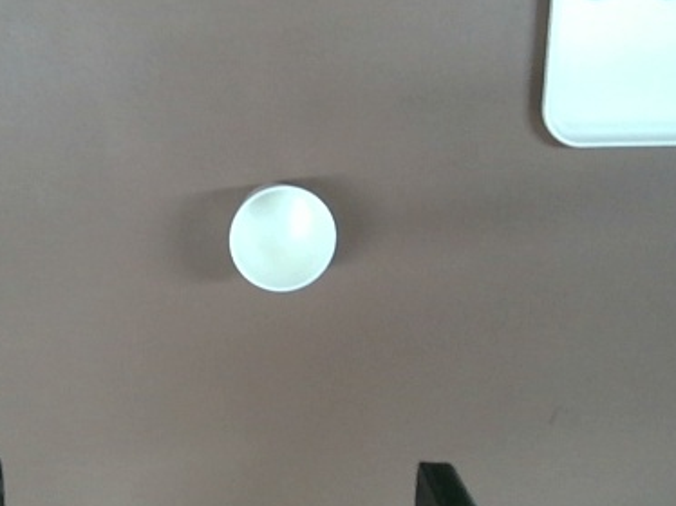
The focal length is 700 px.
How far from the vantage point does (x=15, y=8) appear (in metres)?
0.51

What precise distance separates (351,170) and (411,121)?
0.06 m

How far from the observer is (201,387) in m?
0.61

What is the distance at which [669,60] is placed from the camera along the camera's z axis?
23.65 inches

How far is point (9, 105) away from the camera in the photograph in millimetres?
524

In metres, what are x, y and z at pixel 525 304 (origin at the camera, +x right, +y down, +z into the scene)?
(0.162, 0.045, 0.639)

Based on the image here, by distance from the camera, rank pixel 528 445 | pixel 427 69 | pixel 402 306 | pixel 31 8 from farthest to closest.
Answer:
pixel 528 445 > pixel 402 306 > pixel 427 69 > pixel 31 8

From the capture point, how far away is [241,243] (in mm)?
500

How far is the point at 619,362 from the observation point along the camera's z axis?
2.195ft

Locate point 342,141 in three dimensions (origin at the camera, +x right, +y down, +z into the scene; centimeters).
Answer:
(0.3, -9.1, 57.6)

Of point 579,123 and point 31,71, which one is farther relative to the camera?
point 579,123

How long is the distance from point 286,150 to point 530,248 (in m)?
0.23

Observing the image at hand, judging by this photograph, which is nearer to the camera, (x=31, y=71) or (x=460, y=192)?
(x=31, y=71)

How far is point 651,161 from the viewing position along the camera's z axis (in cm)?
62.4

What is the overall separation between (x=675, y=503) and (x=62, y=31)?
704 mm

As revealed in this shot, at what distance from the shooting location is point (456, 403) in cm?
65.4

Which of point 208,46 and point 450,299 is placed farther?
point 450,299

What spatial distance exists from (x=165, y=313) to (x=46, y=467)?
18.2 centimetres

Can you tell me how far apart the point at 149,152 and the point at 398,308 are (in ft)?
0.82

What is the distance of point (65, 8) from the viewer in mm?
513

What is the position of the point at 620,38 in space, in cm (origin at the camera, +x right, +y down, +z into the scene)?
(22.7, -17.3, 58.9)

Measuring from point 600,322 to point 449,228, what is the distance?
0.552 feet

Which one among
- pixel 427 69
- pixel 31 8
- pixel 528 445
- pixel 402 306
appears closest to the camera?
pixel 31 8
